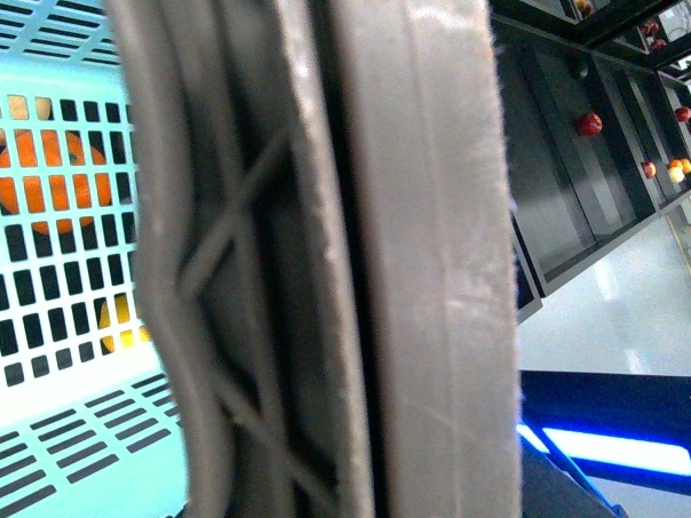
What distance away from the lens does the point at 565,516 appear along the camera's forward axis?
0.329 feet

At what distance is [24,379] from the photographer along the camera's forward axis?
0.261 meters

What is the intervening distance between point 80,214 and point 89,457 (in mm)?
140

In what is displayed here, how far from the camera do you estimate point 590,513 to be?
0.335ft

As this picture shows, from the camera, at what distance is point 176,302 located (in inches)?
3.08

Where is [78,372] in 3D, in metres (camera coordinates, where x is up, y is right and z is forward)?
(-0.071, -0.167, 0.281)

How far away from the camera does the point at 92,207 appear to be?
0.277m

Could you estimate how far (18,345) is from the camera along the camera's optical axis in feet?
0.843

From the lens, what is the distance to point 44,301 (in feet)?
0.862

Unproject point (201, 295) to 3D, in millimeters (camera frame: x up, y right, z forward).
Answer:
(-7, -26, 81)

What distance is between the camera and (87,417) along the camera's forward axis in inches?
10.65

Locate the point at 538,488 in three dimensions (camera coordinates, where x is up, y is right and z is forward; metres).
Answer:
(-0.055, 0.046, 0.109)

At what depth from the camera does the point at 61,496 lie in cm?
22.3
